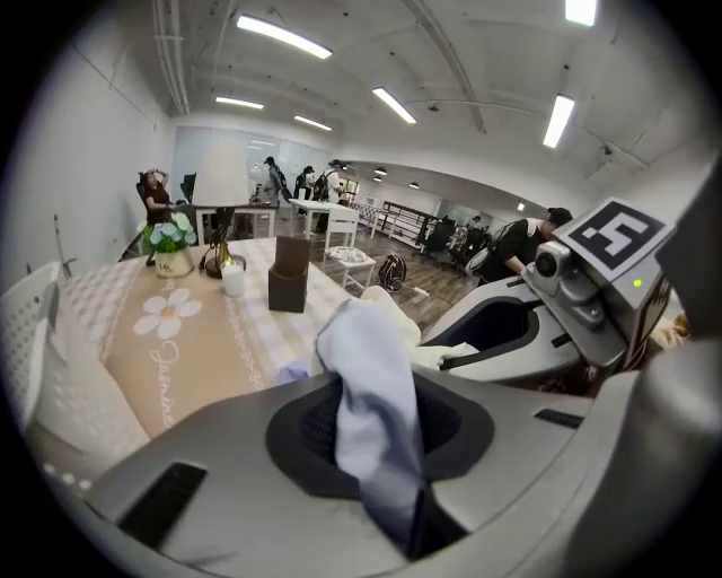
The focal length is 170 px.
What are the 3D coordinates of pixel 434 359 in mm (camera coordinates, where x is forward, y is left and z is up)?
(106, -41, -53)

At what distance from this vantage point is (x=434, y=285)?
8.817 feet

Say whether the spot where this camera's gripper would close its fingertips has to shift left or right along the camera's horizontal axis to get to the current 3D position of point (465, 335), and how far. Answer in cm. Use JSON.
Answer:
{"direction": "right", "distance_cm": 7.1}

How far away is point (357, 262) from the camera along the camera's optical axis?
5.192ft

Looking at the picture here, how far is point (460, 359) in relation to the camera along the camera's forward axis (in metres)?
0.100

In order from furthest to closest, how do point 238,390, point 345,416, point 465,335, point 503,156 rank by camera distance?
point 503,156 > point 238,390 > point 465,335 > point 345,416

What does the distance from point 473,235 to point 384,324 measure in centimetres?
489.0

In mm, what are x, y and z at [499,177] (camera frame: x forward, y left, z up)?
(2864, -2726, 2288)

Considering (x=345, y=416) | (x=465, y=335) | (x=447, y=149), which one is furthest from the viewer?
(x=447, y=149)

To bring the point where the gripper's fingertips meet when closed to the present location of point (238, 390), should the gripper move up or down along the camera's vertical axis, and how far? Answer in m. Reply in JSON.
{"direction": "down", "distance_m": 0.113}

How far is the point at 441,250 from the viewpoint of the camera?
3643 millimetres

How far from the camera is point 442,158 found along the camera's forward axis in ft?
11.133

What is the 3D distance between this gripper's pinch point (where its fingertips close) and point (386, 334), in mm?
29

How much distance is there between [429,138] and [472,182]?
1537mm

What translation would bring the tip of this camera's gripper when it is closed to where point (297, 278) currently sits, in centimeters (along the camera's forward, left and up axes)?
(24.0, 17.7, 6.2)

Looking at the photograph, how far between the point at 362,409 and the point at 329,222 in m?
1.727

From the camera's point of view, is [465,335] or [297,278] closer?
[465,335]

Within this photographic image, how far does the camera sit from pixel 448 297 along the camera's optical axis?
2.430 m

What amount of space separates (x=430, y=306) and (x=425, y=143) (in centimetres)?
407.0

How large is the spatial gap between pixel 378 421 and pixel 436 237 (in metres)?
4.021

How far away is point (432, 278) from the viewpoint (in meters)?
2.921

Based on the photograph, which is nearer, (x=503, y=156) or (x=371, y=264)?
(x=371, y=264)

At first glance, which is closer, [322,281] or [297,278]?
[297,278]

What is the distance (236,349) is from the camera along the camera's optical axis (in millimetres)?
249

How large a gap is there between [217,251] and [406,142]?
504.3 cm

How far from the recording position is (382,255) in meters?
3.269

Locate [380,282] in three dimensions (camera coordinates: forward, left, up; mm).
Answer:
(2185, -81, -9)
